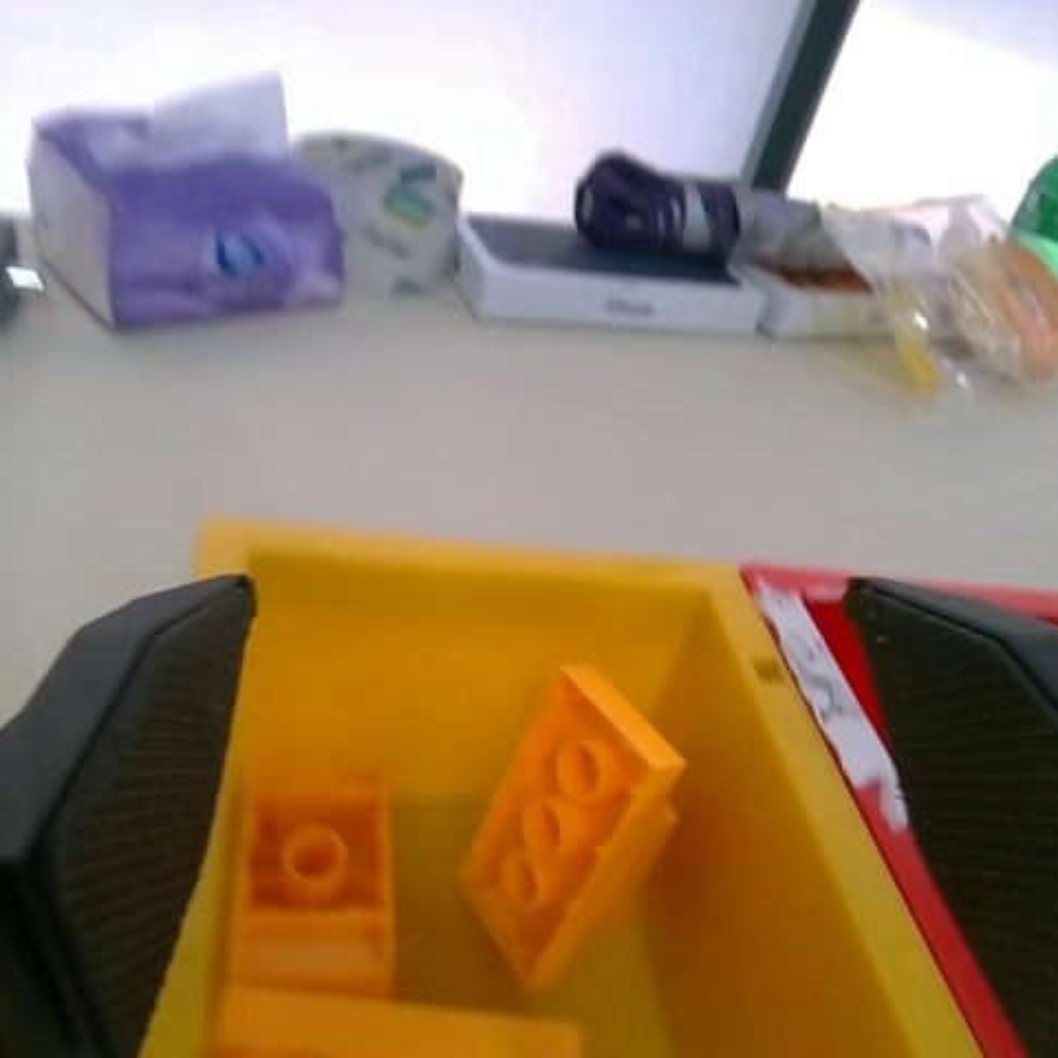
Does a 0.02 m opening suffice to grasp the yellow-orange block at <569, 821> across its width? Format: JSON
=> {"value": false}
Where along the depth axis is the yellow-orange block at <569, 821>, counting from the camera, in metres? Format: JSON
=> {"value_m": 0.171}
